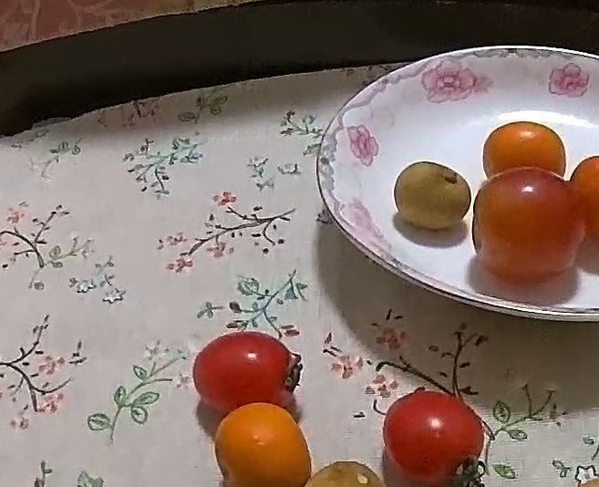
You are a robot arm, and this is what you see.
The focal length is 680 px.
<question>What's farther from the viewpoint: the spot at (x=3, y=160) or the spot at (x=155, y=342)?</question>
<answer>spot at (x=3, y=160)</answer>
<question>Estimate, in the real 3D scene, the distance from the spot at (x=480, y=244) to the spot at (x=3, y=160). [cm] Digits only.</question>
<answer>28.9</answer>
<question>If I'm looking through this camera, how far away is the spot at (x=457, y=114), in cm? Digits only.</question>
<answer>32.0</answer>
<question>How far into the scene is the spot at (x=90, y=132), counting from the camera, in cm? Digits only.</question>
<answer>39.0</answer>
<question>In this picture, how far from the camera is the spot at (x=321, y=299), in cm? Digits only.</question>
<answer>26.1</answer>
